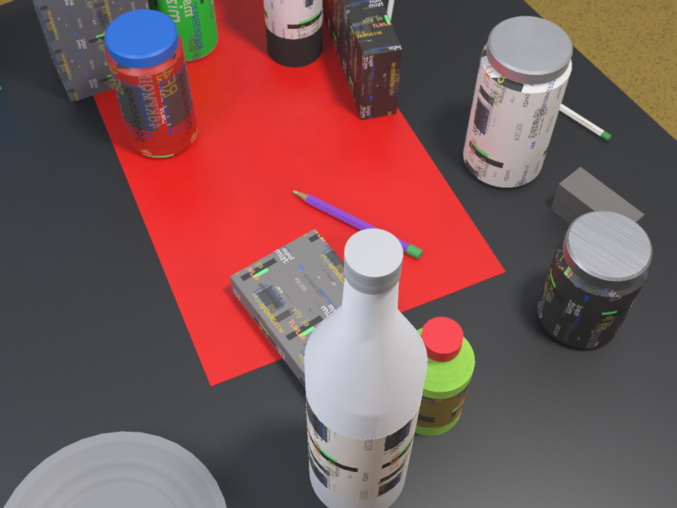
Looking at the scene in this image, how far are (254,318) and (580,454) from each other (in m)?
0.29

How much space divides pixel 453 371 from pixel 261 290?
197 millimetres

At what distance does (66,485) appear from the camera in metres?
0.69

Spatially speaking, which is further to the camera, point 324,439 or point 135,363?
point 135,363

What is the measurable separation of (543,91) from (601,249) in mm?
150

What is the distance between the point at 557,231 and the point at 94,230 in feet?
1.41

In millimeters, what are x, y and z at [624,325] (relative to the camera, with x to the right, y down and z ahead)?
(249, 62, 783)

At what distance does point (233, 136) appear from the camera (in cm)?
90.1

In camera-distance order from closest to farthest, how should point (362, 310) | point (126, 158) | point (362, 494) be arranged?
point (362, 310) → point (362, 494) → point (126, 158)

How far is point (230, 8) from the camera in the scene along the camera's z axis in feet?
3.31

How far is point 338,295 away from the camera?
76.6 cm

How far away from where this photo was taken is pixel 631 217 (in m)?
0.80

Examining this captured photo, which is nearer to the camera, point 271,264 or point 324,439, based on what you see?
point 324,439

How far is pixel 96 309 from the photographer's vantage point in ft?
2.58

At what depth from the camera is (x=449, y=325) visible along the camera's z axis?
648 millimetres

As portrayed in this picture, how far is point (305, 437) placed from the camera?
2.368 ft

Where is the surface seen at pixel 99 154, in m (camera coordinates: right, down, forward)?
(-0.235, -0.098, 0.887)
